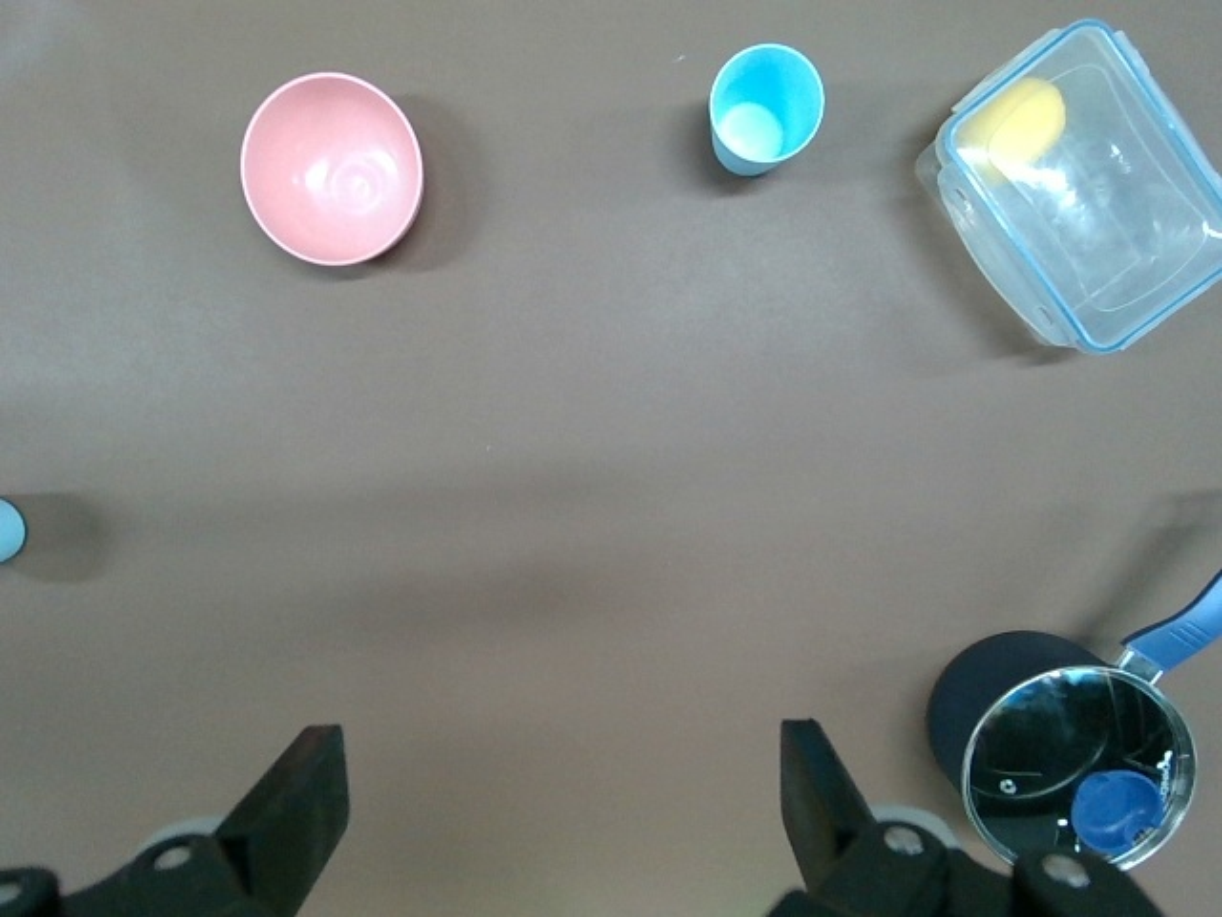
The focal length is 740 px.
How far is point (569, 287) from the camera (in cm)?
58.7
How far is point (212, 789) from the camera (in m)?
0.665
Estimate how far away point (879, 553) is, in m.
0.611
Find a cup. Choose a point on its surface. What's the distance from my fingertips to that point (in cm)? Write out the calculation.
Where the fingertips would meet: at (567, 730), depth ≈ 16.4 cm
Cup: at (766, 100), depth ≈ 55.5 cm
Ahead = object depth − fingertip depth = 55.5 − 16.4 = 39.1 cm
Right of the fingertips ≈ 12.5 cm
Down from the fingertips ≈ -33.3 cm
Distance = √(ahead² + right² + down²) = √(39.1² + 12.5² + (-33.3)²) = 52.9 cm
